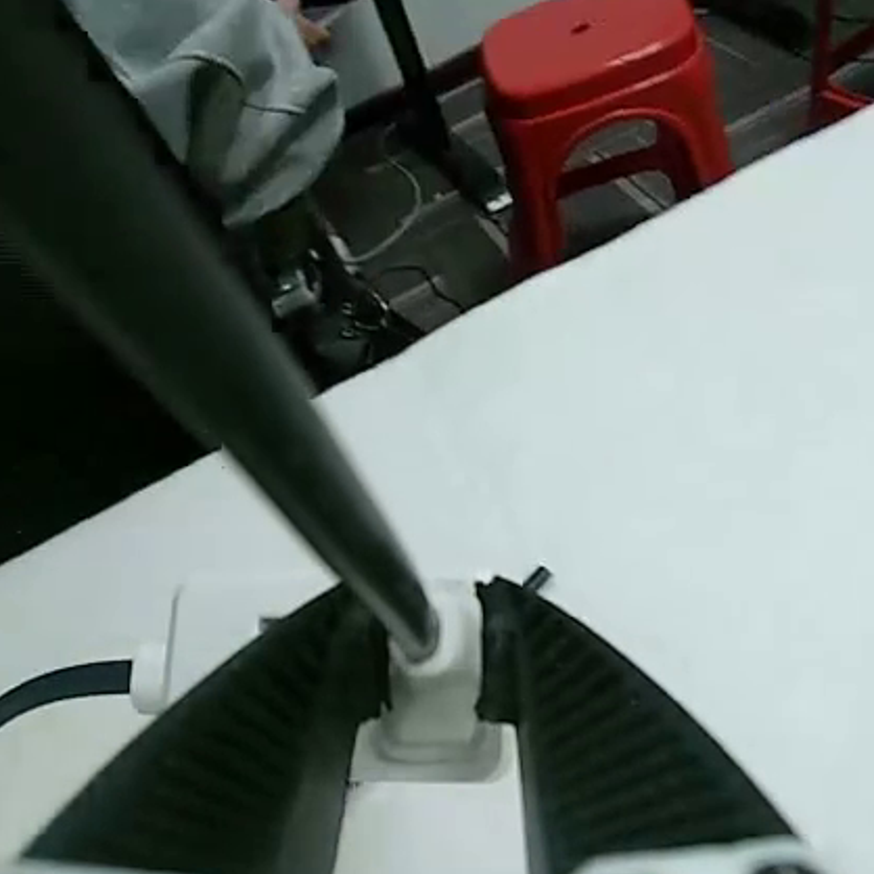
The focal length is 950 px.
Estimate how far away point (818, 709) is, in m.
0.253
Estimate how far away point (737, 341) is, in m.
0.346
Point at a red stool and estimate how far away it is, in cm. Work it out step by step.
Position in the image: (607, 53)
Opposite edges: (502, 149), (712, 76)
Span in the image = sqrt((712 - 502)**2 + (149 - 76)**2) = 222 px
Actual span ~ 24.3 cm
Depth = focal length * actual span / span in the image = 950 * 24.3 / 222 = 104.0 cm
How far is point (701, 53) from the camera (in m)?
1.028
